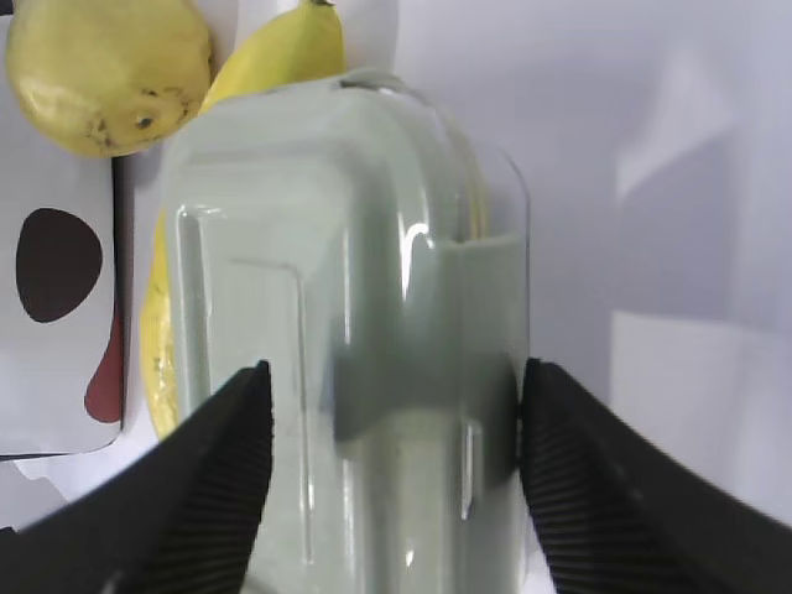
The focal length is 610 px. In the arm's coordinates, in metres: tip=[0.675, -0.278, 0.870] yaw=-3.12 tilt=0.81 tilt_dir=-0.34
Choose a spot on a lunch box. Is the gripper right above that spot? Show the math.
Lunch box: at (358, 246)
Going straight down, the gripper lands at: (393, 402)
Error right in the picture ≈ 0.005 m (as if seen from straight overhead; perspective puts the point's pixel left of the landing spot)
Error up in the picture ≈ 0.033 m
Picture right, in the arm's axes = (cos(yaw), sin(yaw)) = (cos(-3.12), sin(-3.12)) = (-1.000, -0.022)
Picture up, in the arm's axes = (-sin(yaw), cos(yaw)) = (0.022, -1.000)
Move = error right × picture right + error up × picture up = 0.005 × (-1.000, -0.022) + 0.033 × (0.022, -1.000) = (-0.004, -0.033) m
Target = tip + move = (0.675, -0.278) + (-0.004, -0.033) = (0.671, -0.311) m
Length of the move = √((-0.004)² + (-0.033)²) = 0.033 m
Lined up (within 0.02 m)? 0.033 ≥ 0.02, so no
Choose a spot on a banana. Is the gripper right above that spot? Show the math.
Banana: at (284, 51)
Going straight down, the gripper lands at: (393, 402)
Error right in the picture ≈ -0.070 m
Error up in the picture ≈ 0.080 m
Picture right, in the arm's axes = (cos(yaw), sin(yaw)) = (cos(-3.12), sin(-3.12)) = (-1.000, -0.022)
Picture up, in the arm's axes = (-sin(yaw), cos(yaw)) = (0.022, -1.000)
Move = error right × picture right + error up × picture up = -0.070 × (-1.000, -0.022) + 0.080 × (0.022, -1.000) = (0.072, -0.078) m
Target = tip + move = (0.675, -0.278) + (0.072, -0.078) = (0.747, -0.356) m
Length of the move = √(0.072² + (-0.078)²) = 0.106 m
Lined up (within 0.02 m)? 0.106 ≥ 0.02, so no
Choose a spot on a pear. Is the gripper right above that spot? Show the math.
Pear: at (105, 63)
Going straight down, the gripper lands at: (393, 402)
Error right in the picture ≈ -0.138 m
Error up in the picture ≈ 0.081 m
Picture right, in the arm's axes = (cos(yaw), sin(yaw)) = (cos(-3.12), sin(-3.12)) = (-1.000, -0.022)
Picture up, in the arm's axes = (-sin(yaw), cos(yaw)) = (0.022, -1.000)
Move = error right × picture right + error up × picture up = -0.138 × (-1.000, -0.022) + 0.081 × (0.022, -1.000) = (0.140, -0.078) m
Target = tip + move = (0.675, -0.278) + (0.140, -0.078) = (0.815, -0.356) m
Length of the move = √(0.140² + (-0.078)²) = 0.160 m
Lined up (within 0.02 m)? 0.160 ≥ 0.02, so no
